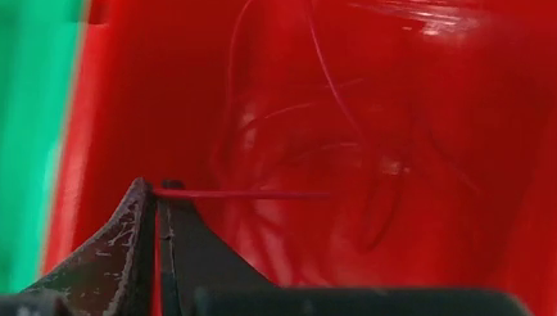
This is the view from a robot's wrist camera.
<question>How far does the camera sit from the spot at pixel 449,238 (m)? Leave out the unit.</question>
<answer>0.182</answer>
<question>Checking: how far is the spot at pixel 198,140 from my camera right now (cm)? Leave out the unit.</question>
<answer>18.4</answer>
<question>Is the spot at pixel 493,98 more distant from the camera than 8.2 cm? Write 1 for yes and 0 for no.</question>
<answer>1</answer>
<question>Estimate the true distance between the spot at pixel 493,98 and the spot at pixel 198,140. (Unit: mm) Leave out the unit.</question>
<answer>90</answer>
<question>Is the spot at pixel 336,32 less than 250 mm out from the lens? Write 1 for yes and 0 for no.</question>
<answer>1</answer>
